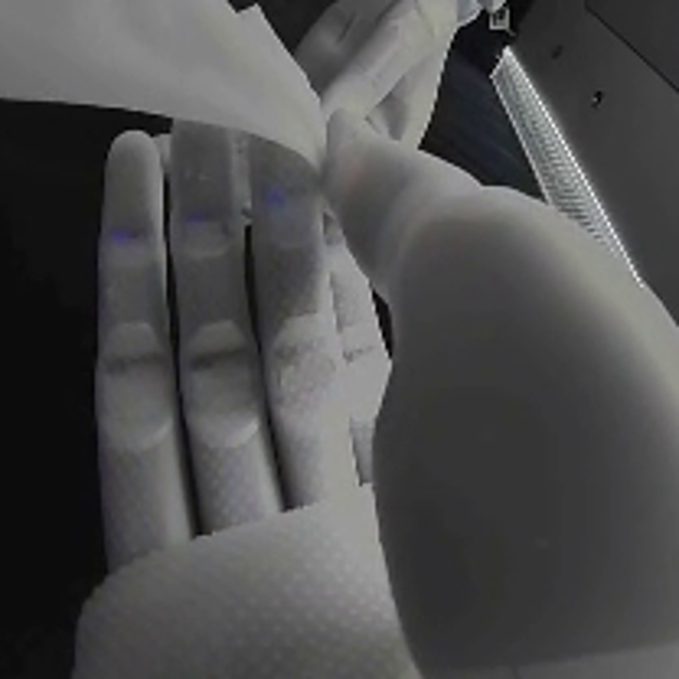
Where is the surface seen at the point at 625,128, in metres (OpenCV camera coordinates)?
(1.214, -0.721, 1.523)

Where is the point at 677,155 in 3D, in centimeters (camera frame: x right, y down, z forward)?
(126.9, -54.8, 126.8)

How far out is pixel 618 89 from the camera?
5.146 ft

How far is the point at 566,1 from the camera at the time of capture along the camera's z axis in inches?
76.58

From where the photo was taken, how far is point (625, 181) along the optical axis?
4.949ft

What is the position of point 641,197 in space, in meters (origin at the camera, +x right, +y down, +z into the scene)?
(1.190, -0.440, 1.425)

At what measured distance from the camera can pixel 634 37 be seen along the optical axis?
147.7 centimetres

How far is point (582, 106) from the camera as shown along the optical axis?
1.782 m

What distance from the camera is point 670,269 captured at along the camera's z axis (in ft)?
4.188

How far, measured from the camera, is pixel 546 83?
2044 mm

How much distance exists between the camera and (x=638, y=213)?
4.724 ft

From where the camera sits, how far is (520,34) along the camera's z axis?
2.314 m
